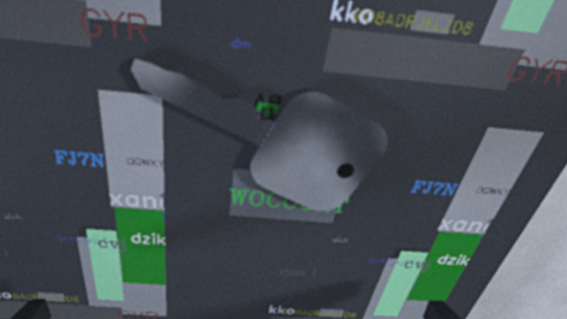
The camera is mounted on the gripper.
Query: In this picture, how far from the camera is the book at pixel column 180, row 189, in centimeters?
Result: About 8.4 centimeters.
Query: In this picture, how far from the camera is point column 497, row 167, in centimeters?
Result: About 9.0 centimeters.
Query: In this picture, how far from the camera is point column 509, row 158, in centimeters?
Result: About 8.9 centimeters.
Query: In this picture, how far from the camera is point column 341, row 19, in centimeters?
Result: About 7.0 centimeters.
